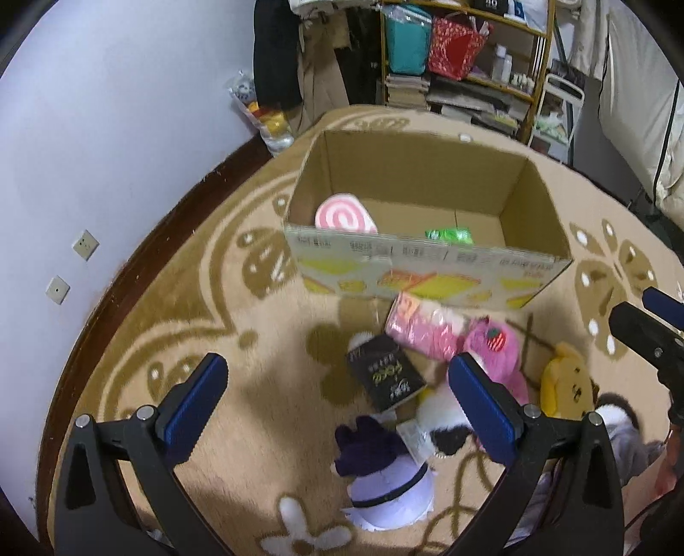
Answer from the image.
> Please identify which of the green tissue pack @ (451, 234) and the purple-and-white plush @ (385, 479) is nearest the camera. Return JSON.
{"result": "purple-and-white plush"}
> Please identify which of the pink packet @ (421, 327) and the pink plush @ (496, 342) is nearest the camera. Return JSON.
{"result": "pink plush"}
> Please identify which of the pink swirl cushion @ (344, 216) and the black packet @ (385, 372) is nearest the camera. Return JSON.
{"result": "black packet"}
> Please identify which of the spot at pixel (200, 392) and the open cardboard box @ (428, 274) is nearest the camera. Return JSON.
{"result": "spot at pixel (200, 392)"}
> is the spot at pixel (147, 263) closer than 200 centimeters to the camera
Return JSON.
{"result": true}
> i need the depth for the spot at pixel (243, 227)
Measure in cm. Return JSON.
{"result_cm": 35.0}
